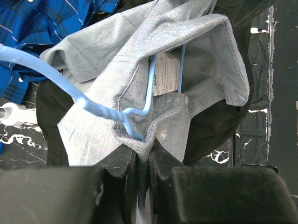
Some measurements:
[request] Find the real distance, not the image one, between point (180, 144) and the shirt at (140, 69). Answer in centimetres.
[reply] about 12.2 cm
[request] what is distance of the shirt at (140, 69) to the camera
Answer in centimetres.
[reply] about 11.8 cm
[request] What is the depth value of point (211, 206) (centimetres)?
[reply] about 3.0 cm
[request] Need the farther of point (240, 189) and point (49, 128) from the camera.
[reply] point (49, 128)
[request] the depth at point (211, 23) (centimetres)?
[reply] about 12.3 cm
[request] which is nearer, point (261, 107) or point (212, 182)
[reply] point (212, 182)
